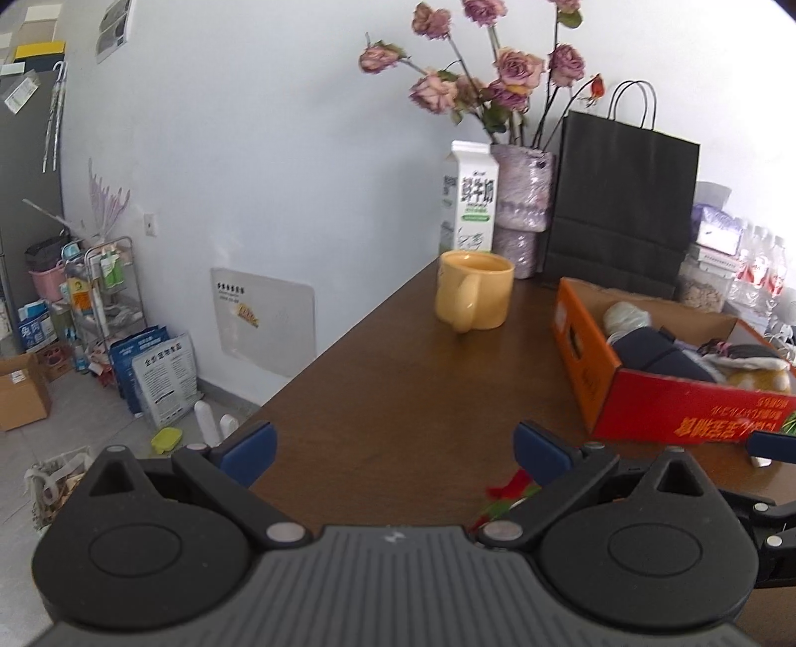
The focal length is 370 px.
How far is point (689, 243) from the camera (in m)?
0.48
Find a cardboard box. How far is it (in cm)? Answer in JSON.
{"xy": [623, 403], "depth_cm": 25.1}
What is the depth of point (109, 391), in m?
1.34
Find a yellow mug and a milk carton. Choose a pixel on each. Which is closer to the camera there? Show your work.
Yellow mug: pixel (473, 281), depth ≈ 40.3 cm
Milk carton: pixel (471, 167), depth ≈ 54.2 cm
Depths: 40.3 < 54.2
Answer: yellow mug
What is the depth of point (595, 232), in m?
0.56
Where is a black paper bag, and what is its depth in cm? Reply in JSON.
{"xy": [620, 230], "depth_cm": 53.7}
